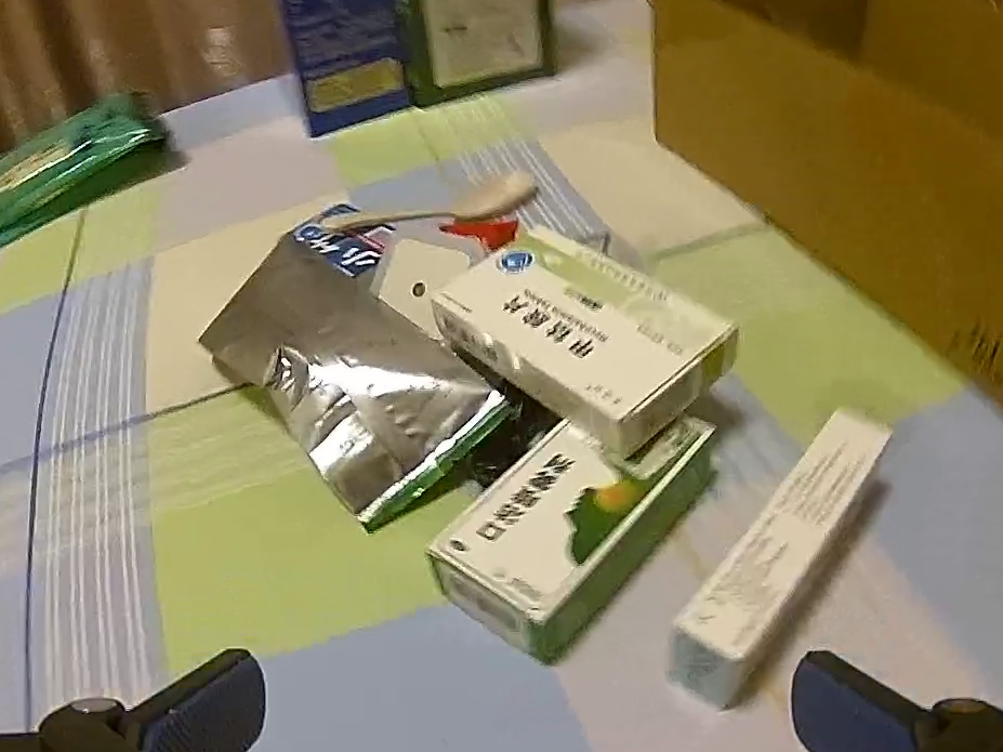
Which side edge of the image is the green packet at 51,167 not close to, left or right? Right.
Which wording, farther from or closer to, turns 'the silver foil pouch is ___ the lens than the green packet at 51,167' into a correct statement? Closer to.
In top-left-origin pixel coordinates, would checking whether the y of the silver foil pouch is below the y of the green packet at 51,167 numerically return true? No.
